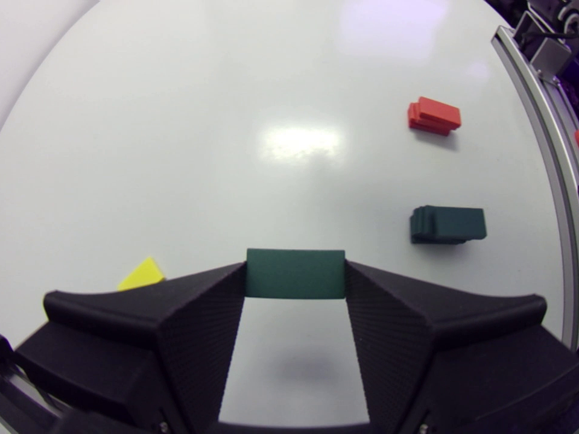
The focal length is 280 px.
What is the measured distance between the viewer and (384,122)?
0.747ft

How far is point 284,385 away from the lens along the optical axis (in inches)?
6.52

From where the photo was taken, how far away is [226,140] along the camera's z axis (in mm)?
228

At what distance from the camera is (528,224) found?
0.621 ft

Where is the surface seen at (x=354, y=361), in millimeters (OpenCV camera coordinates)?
(44, 101, 169)

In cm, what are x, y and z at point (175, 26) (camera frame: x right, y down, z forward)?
(-16.9, -27.3, 30.1)

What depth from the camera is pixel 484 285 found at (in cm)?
17.8

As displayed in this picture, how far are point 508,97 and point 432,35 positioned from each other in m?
0.133

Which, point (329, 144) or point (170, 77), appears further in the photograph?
point (170, 77)

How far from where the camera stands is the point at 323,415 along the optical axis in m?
0.157

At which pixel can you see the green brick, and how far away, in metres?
[295,274], 0.148 metres

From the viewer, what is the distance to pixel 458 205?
7.88 inches

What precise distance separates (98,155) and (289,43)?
0.245m

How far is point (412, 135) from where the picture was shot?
0.222 m

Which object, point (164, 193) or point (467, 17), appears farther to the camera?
point (467, 17)

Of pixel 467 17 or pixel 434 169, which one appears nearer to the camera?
pixel 434 169

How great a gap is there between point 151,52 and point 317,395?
1.361 feet

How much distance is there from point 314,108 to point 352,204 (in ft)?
0.319
